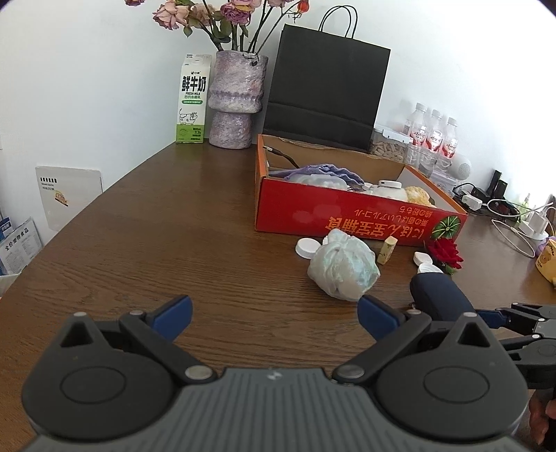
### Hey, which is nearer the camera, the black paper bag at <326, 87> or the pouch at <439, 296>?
The pouch

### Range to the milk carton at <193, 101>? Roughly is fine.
About 56 cm

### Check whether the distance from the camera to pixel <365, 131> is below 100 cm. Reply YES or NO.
YES

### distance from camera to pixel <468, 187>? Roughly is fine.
About 71 cm

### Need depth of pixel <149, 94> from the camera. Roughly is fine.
About 63 cm

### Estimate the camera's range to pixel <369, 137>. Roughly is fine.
About 57 cm

